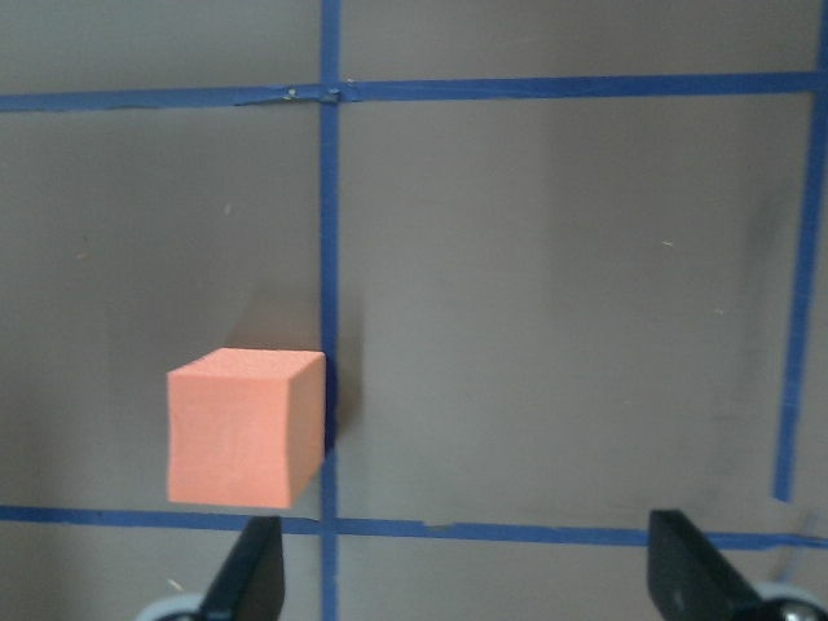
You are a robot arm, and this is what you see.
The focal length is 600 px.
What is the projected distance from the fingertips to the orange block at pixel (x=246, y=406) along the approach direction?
113 mm.

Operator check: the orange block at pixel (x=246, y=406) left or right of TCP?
Left.

